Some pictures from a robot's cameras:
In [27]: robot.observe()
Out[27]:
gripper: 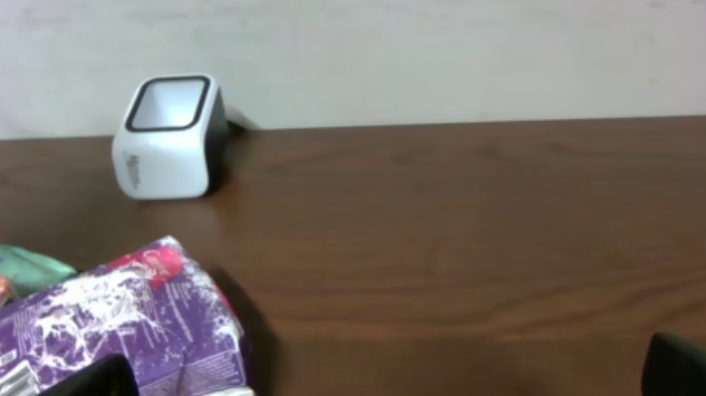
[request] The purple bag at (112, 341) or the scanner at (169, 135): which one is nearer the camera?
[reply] the purple bag
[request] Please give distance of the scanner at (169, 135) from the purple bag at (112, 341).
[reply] 0.251 metres
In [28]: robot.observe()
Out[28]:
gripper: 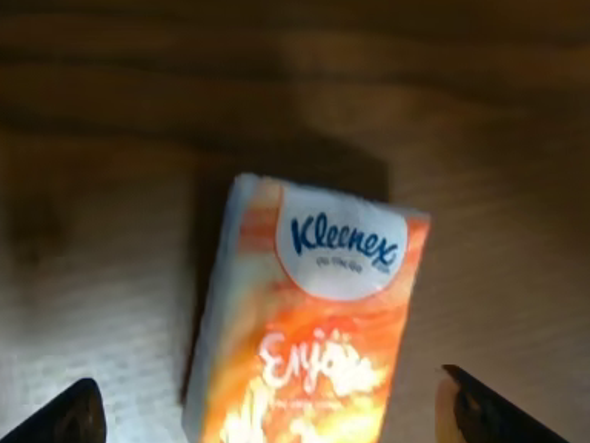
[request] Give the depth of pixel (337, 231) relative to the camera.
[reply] 0.114 metres
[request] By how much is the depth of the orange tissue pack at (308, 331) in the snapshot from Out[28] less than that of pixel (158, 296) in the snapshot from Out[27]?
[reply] 0.156 metres
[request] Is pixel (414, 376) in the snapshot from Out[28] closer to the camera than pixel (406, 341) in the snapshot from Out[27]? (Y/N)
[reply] Y
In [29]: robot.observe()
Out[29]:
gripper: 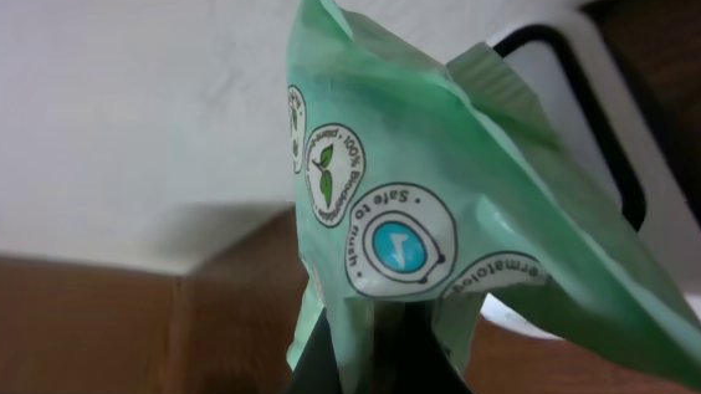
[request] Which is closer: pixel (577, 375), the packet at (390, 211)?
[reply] the packet at (390, 211)
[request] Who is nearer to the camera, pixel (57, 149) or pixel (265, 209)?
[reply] pixel (57, 149)
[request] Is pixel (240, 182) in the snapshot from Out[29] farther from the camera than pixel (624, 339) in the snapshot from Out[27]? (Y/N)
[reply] Y
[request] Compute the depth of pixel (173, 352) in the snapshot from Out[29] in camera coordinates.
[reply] 0.739 metres
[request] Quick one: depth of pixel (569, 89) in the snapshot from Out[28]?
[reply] 0.185 metres
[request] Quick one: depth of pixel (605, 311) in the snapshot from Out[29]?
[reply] 0.073 metres
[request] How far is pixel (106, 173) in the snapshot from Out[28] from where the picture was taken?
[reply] 0.131 metres
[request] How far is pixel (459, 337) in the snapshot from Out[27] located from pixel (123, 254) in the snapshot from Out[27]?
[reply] 0.278 metres
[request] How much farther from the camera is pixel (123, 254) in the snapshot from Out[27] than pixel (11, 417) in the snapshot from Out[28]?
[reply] 0.288 metres
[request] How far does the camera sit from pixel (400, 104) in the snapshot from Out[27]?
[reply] 0.569 metres
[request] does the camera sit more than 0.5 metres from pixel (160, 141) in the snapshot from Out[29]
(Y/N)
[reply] N
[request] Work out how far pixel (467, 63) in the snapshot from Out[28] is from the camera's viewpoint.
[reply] 0.169 metres
